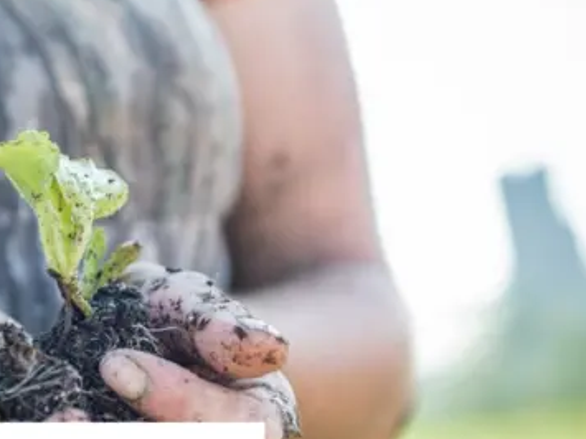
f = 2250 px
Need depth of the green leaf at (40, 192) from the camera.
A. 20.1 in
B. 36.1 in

B.

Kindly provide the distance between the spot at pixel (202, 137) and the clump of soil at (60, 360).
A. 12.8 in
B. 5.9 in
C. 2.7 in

A.

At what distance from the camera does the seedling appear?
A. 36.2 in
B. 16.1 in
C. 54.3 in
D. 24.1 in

A.

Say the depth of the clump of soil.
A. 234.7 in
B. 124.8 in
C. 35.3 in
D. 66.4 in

C.

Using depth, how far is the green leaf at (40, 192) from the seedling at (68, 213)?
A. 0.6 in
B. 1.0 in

A.

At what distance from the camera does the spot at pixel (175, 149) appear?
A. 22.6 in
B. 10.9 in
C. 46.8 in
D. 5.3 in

C.

